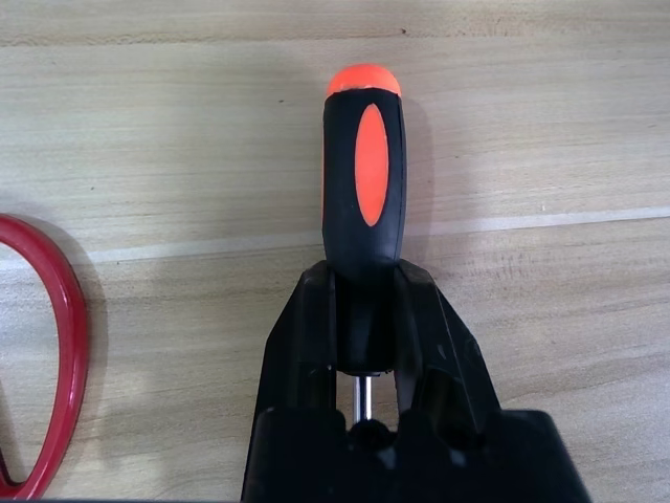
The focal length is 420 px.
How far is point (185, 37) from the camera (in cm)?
13.1
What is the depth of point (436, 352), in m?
0.078
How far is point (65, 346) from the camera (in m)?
0.112
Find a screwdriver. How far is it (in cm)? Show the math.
Location: (363, 172)
Opposite edges: (364, 64), (364, 288)
Span in pixels = 288 - 64 = 224 px
Physical span ~ 5.8 cm
Distance from the camera = focal length * physical span / span in pixels = 420 * 5.8 / 224 = 10.9 cm
